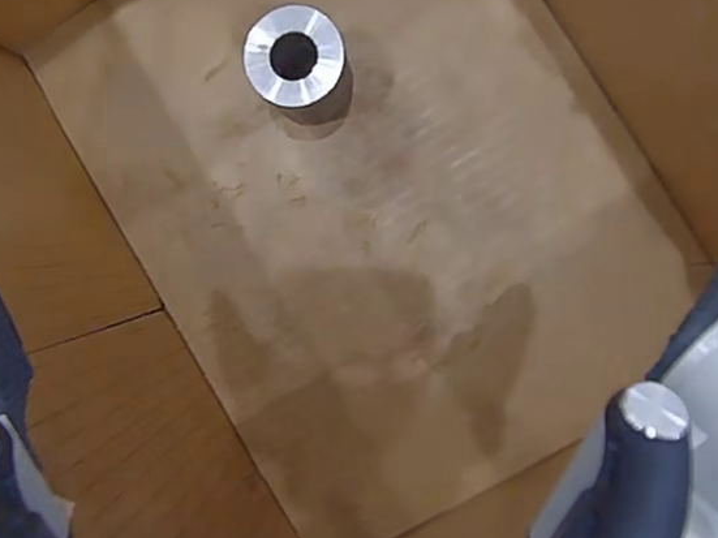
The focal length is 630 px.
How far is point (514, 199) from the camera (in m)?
0.270
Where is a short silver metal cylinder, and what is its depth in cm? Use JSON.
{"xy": [296, 67], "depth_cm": 24.2}
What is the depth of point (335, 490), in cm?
27.9
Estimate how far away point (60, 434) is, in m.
0.178
